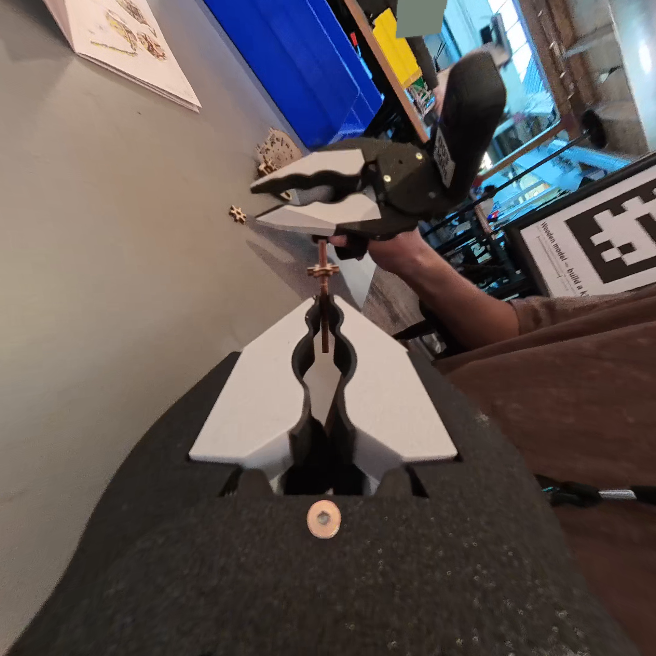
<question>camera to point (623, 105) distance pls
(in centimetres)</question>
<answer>432.8 centimetres</answer>
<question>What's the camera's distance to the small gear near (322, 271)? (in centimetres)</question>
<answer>13.5 centimetres</answer>
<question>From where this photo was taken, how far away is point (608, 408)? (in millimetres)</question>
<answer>208 millimetres</answer>
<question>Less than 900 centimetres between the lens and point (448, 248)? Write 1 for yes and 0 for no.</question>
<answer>1</answer>
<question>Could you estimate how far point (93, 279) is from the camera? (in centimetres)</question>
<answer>13.9 centimetres</answer>
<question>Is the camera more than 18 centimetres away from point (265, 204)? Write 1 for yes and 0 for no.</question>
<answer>1</answer>
